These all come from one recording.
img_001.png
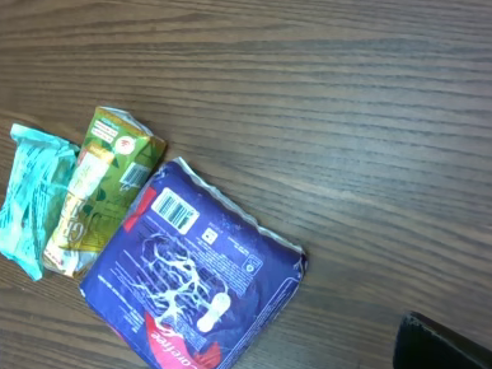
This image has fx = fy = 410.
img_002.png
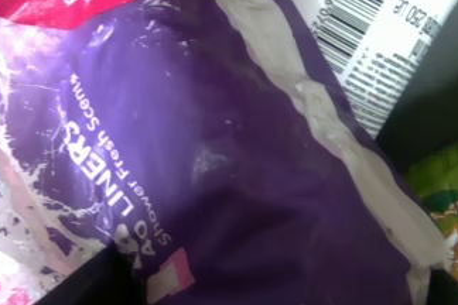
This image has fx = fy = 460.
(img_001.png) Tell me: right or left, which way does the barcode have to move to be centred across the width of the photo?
Right.

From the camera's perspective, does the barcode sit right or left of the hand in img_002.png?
Right.

